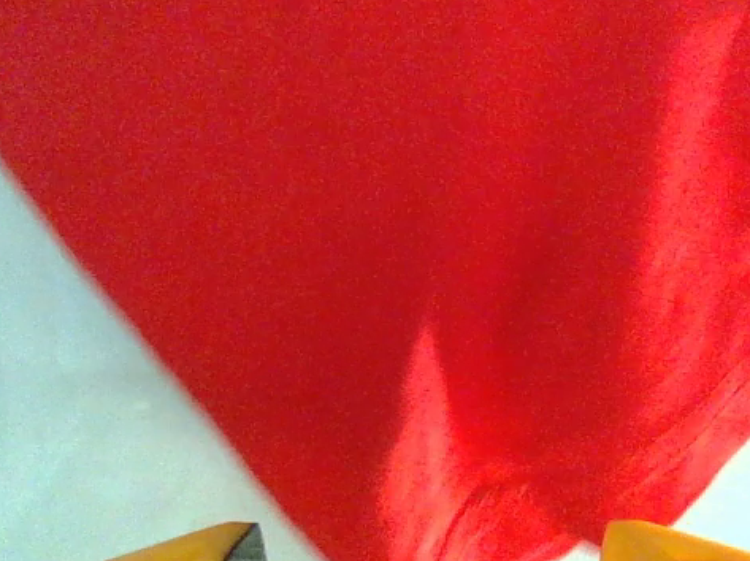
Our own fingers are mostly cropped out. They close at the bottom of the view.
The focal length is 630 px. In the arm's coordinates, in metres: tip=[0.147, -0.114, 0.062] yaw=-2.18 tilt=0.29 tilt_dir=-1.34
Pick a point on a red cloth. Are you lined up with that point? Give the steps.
Red cloth: pixel (489, 230)
Going straight down, the gripper lands at: (392, 437)
Error right in the picture ≈ 0.021 m
Error up in the picture ≈ 0.044 m
Picture right, in the arm's axes = (cos(yaw), sin(yaw)) = (cos(-2.18), sin(-2.18)) = (-0.572, -0.820)
Picture up, in the arm's axes = (-sin(yaw), cos(yaw)) = (0.820, -0.572)
Move = error right * picture right + error up * picture up = 0.021 * (-0.572, -0.820) + 0.044 * (0.820, -0.572) = (0.024, -0.042) m
New position = tip + move = (0.147, -0.114) + (0.024, -0.042) = (0.171, -0.156) m
Length of the move = sqrt(0.024^2 + (-0.042)^2) = 0.048 m
Lined up (within 0.02 m)? 0.048 >= 0.02, so no
